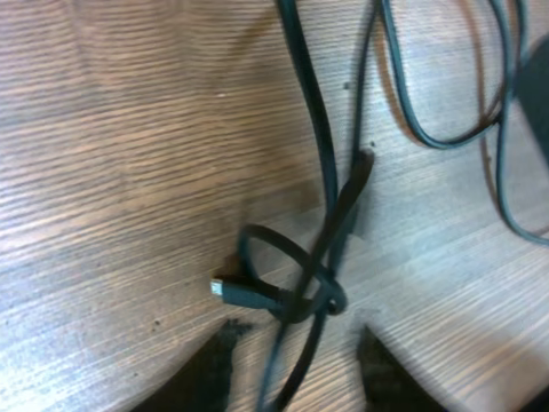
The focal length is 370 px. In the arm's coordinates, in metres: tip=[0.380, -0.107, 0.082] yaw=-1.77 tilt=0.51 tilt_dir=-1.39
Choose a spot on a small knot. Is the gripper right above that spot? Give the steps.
Small knot: pixel (316, 293)
Going straight down, the gripper lands at: (206, 227)
Gap right in the picture ≈ 0.062 m
Gap up in the picture ≈ -0.052 m
Picture right, in the arm's axes = (cos(yaw), sin(yaw)) = (cos(-1.77), sin(-1.77)) = (-0.198, -0.980)
Picture up, in the arm's axes = (-sin(yaw), cos(yaw)) = (0.980, -0.198)
Move = gap right * picture right + gap up * picture up = 0.062 * (-0.198, -0.980) + (-0.052) * (0.980, -0.198) = (-0.063, -0.050) m
Goal = tip + move = (0.380, -0.107) + (-0.063, -0.050) = (0.317, -0.157) m
Distance to move = sqrt((-0.063)^2 + (-0.050)^2) = 0.080 m
Lined up (within 0.02 m)? 0.080 >= 0.02, so no
